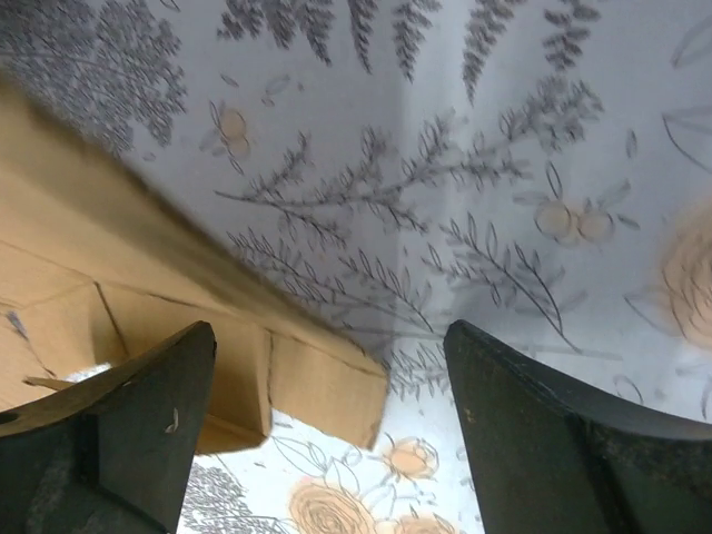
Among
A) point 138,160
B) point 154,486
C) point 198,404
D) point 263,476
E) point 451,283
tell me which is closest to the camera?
point 154,486

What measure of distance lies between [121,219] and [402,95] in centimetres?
11.8

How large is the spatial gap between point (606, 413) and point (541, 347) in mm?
69

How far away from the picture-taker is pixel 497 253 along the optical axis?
141 millimetres

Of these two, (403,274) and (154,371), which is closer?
(154,371)

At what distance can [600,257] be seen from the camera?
0.132 meters

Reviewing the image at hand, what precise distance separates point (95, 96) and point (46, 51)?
0.028 metres

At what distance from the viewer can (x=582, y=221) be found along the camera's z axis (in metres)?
0.130

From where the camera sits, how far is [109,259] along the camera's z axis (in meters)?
0.189

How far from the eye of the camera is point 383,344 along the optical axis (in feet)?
0.541

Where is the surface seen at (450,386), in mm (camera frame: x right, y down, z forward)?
(31, 40, 160)

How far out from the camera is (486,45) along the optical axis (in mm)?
126

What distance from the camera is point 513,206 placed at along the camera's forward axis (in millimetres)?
136

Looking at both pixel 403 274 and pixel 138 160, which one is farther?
pixel 138 160

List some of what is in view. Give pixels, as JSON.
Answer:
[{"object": "paper box", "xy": [23, 255]}]

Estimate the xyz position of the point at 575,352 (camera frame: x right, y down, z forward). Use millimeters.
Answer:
(63, 25, 141)

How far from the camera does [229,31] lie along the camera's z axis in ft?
0.495

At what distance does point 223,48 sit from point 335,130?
0.047 metres
